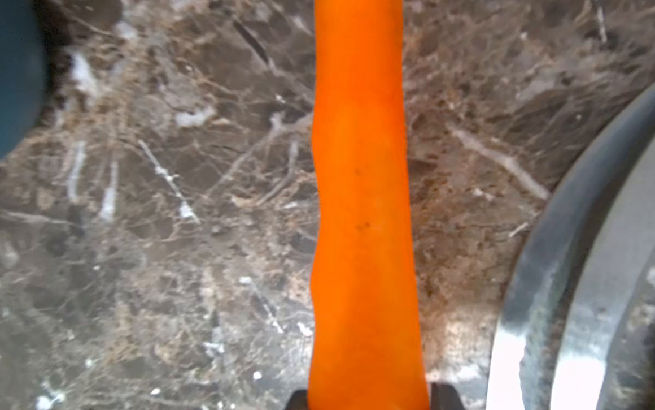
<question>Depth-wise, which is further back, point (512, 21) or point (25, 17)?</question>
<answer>point (25, 17)</answer>
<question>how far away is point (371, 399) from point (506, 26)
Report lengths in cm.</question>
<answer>9.1 cm</answer>
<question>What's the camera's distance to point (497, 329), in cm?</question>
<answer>11.3 cm</answer>
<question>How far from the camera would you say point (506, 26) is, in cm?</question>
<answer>9.5 cm</answer>
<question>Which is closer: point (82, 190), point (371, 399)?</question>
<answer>point (371, 399)</answer>
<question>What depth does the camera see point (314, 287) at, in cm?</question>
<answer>8.1 cm</answer>
